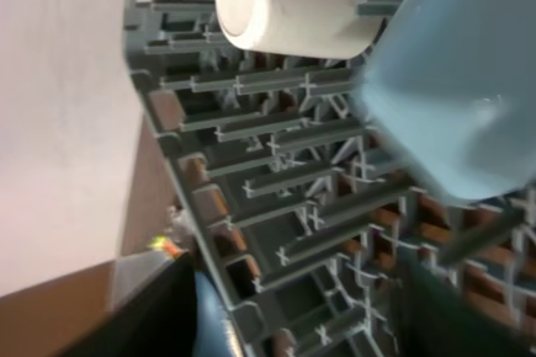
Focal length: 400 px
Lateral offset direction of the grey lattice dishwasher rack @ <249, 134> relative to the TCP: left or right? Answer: Left.
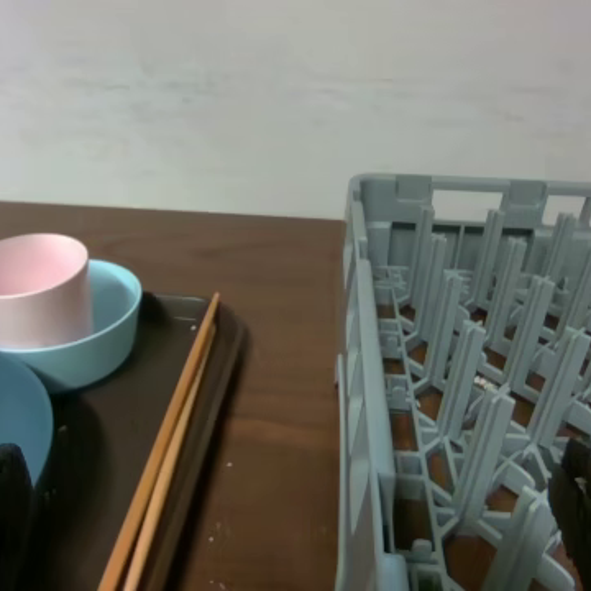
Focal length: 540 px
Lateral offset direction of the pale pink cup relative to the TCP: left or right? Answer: Left.
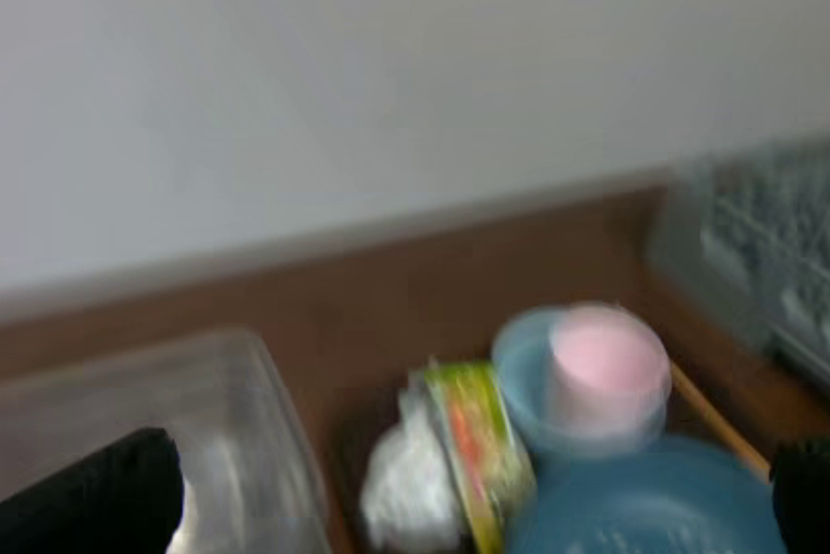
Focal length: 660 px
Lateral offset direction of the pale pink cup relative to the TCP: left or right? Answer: Right.
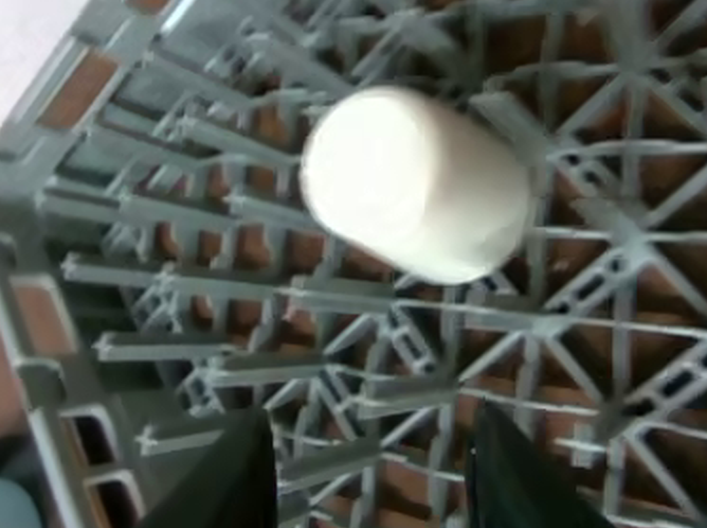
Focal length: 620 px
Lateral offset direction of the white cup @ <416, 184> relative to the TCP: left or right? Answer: Right.
